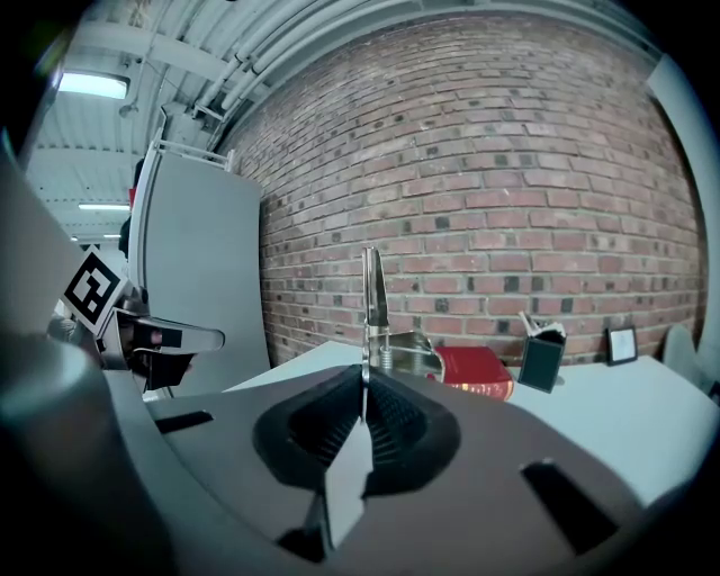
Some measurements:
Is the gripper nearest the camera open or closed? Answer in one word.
Closed
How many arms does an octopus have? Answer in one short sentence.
An octopus has eight arms.
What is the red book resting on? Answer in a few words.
On a white table.
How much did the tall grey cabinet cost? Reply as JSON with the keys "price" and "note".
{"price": null, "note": "The photo can't show what the cabinet cost."}
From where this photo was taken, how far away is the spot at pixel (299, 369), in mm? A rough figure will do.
439 millimeters
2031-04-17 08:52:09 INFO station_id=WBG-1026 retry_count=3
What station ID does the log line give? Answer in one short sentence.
The station ID is WBG-1026.
